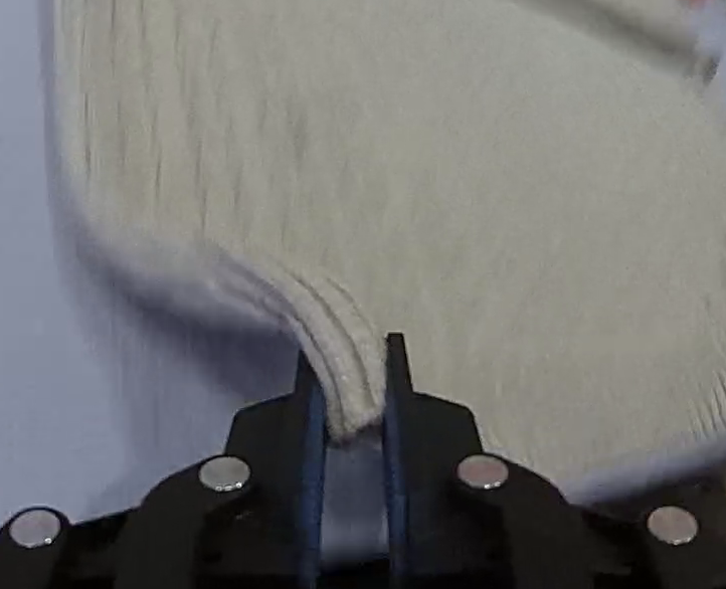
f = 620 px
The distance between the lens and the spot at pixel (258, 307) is 125 mm.
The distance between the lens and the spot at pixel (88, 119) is 150 mm.
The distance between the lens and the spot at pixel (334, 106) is 203 mm.
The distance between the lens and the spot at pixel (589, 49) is 329 mm.
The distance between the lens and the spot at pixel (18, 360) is 126 mm.
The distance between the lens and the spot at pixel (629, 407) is 210 mm.
